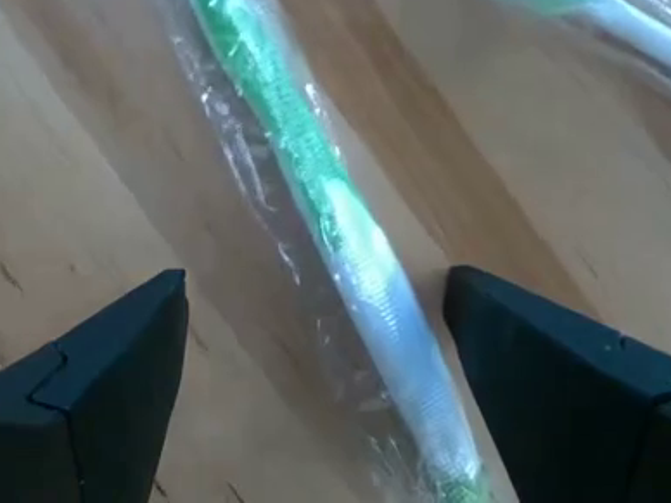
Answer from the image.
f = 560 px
In which lateral direction, left or right, does the toothbrush @ (248,38) sit relative to the gripper? Answer in JSON.
Answer: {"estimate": "left"}
In camera terms, does the TCP go up or down to point at the toothbrush @ (248,38)? Answer in JSON.
Answer: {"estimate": "up"}
